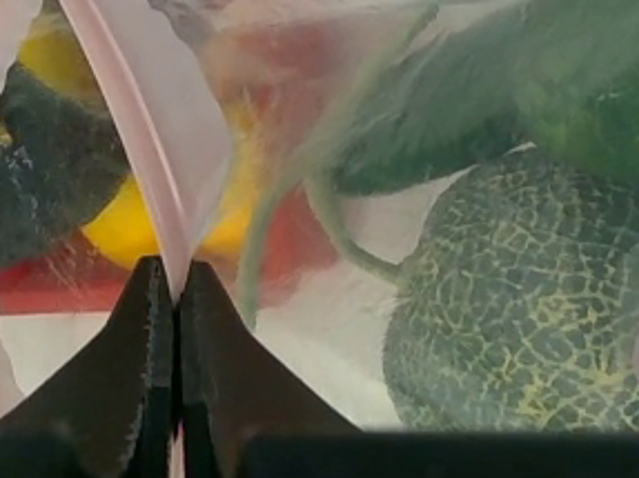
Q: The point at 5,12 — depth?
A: 16.9 cm
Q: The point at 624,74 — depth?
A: 26.7 cm
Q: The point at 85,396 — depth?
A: 8.7 cm
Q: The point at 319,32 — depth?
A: 23.2 cm
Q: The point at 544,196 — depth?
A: 27.0 cm
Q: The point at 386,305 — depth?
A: 28.3 cm
